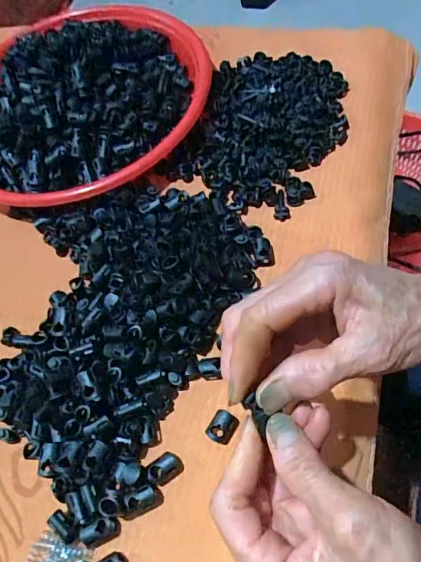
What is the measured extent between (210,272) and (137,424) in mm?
116

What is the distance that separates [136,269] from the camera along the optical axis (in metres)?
0.323

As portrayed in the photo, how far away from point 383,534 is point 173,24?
0.466 m

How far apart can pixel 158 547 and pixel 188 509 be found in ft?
0.089

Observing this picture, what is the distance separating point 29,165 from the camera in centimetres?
39.3

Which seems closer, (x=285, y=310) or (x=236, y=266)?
(x=285, y=310)

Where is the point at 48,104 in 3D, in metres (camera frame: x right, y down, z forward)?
(-0.139, -0.150, 0.398)

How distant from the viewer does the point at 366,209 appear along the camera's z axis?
0.354 m

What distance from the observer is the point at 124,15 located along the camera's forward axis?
1.564 ft

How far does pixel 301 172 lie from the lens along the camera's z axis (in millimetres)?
369

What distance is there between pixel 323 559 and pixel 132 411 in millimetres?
146

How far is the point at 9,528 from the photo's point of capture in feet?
0.890

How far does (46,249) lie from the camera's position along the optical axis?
1.234ft

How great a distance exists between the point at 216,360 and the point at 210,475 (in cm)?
7.3

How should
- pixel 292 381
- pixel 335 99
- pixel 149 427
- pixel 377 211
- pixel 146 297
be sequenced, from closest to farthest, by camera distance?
pixel 292 381 < pixel 149 427 < pixel 146 297 < pixel 377 211 < pixel 335 99

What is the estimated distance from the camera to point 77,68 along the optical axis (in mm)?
424

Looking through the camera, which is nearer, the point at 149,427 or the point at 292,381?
the point at 292,381

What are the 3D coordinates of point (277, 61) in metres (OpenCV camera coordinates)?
(0.065, -0.206, 0.432)

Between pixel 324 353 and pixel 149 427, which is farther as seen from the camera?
pixel 149 427

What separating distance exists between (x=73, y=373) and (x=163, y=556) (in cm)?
12.8

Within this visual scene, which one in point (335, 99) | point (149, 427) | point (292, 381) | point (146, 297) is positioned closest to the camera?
point (292, 381)

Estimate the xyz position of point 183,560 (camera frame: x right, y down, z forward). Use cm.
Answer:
(-1.6, 16.3, 24.4)

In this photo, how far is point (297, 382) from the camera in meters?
0.204
